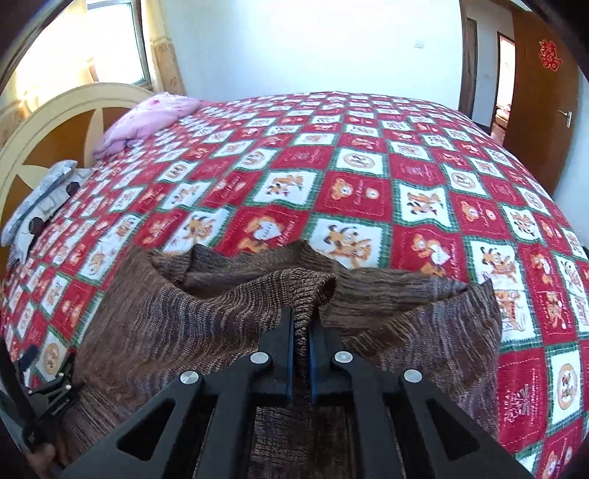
Question: Do you have the brown striped knit sweater in sight? Reply YES or NO.
Answer: YES.

Question: Need the farther of point <211, 250> and point <159, 332> from the camera.
Answer: point <211, 250>

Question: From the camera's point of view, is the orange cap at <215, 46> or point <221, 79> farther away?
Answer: Not in frame.

Question: How far is point <186, 358> from where the picture was taken in centimeters? Digits only.
Answer: 13.4

